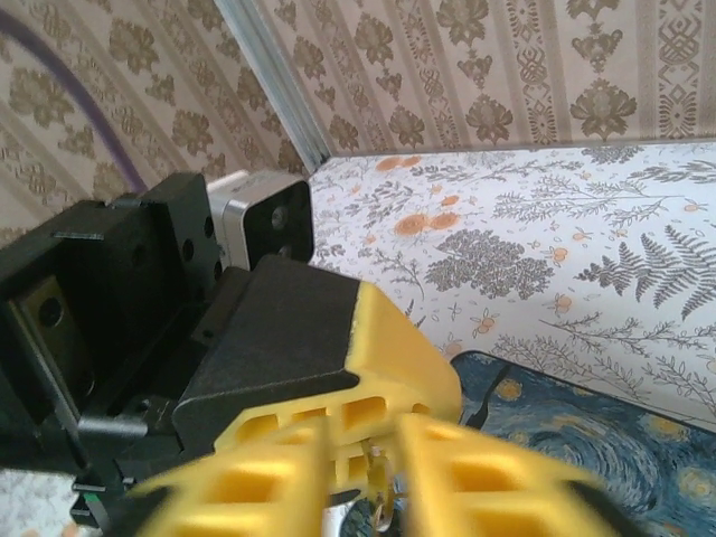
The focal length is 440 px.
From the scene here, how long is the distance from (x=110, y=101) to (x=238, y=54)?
22.5 cm

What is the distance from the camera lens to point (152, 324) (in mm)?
109

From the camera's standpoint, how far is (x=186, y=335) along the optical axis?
4.49 inches

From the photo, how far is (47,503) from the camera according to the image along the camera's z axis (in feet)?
1.38

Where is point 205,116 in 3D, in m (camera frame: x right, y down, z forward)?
(-0.249, -0.241, 0.693)

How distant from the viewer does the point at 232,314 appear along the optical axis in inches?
4.26

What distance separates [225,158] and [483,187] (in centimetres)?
43.7

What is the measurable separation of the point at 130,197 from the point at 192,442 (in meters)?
0.07

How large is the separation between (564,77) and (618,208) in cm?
18.6

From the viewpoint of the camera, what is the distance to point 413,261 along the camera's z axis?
1.531ft

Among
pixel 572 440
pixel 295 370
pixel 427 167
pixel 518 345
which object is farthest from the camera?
pixel 427 167

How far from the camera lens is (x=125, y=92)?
607 mm

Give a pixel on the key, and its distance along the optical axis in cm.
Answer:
[378,495], 11.6 cm

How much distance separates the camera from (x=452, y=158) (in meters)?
0.60

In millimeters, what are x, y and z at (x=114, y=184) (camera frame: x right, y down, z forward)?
(-349, -119, 614)

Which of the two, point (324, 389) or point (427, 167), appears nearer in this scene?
point (324, 389)

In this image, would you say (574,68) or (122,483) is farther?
(574,68)

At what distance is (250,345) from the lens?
99 millimetres
